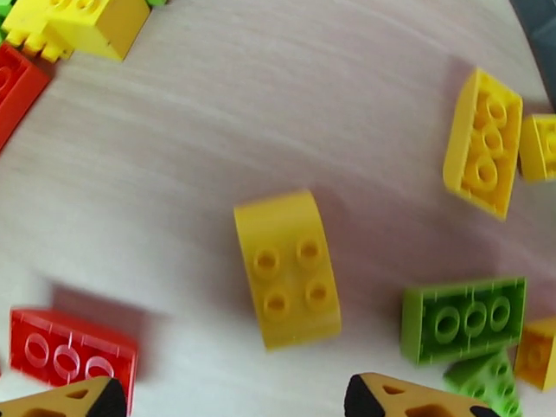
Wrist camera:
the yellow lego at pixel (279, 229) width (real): 1.2 inches.
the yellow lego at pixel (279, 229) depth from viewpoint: 5.2 inches.
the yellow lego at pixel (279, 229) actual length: 2.3 inches.
